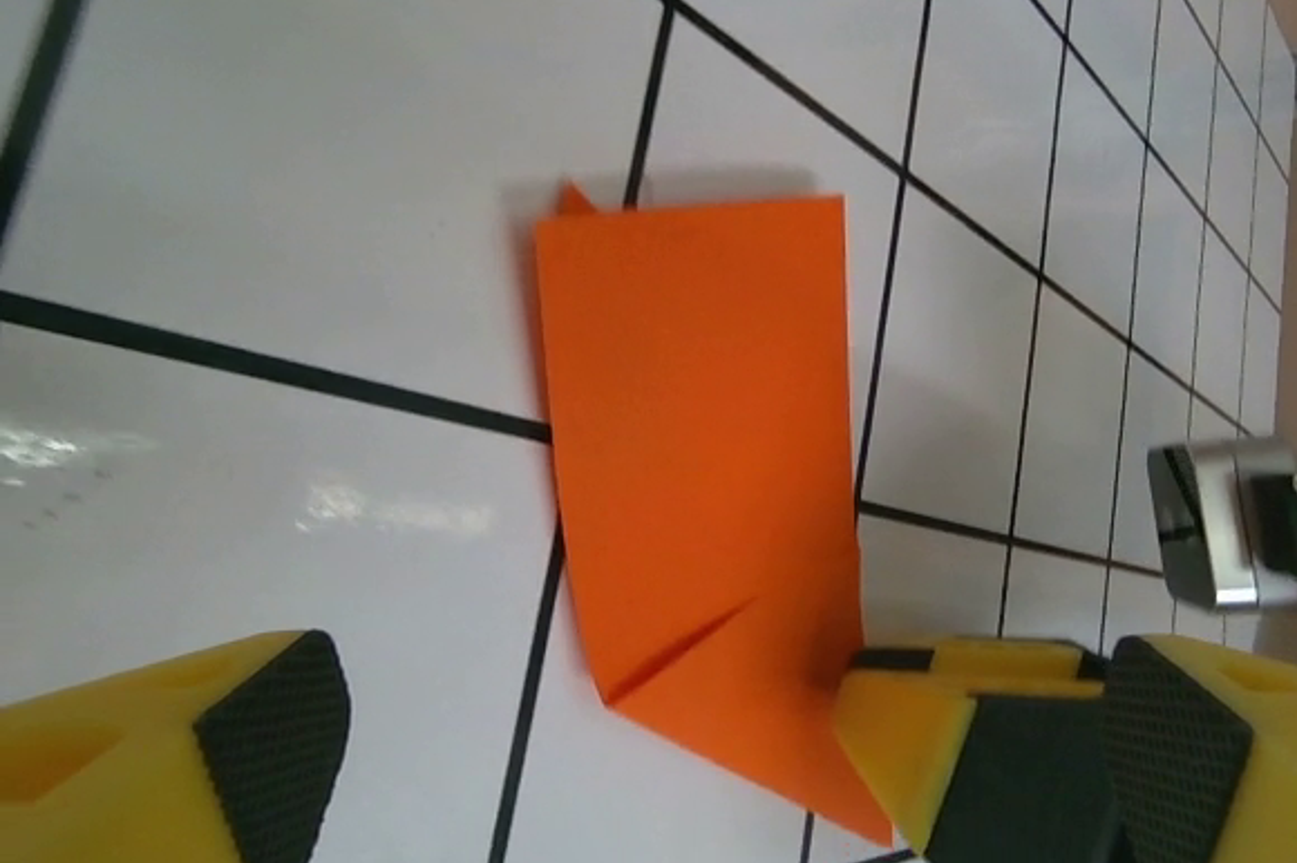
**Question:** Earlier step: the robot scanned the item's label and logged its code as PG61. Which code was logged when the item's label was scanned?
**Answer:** The logged code was PG61.

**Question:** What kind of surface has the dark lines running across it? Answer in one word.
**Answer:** Tiles

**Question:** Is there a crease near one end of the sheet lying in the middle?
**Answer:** Yes, there is a visible diagonal crease near its lower end.

**Question:** How long would the paper near column 705, row 461 be if I held it up to a ruler, in millimeters?
**Answer:** around 131 millimetres

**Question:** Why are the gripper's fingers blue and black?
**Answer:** The gripper's fingers are actually yellow and black, not blue and black.

